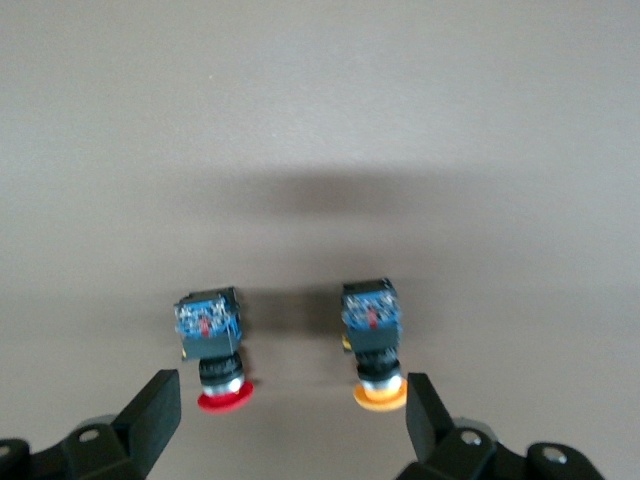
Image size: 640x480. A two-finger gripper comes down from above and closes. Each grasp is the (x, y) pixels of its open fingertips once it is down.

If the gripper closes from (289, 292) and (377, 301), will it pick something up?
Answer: No

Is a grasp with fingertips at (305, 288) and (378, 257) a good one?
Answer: No

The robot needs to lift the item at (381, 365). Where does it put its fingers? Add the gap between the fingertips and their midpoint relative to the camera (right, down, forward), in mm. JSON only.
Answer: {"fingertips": [[327, 338], [410, 334]], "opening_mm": 57, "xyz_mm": [32, 66, 269]}

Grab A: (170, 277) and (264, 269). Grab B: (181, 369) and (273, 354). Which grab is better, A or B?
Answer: B

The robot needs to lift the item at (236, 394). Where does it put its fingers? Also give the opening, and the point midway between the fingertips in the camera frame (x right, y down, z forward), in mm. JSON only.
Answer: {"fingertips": [[178, 348], [259, 338]], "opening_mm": 59, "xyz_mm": [-74, 72, 273]}

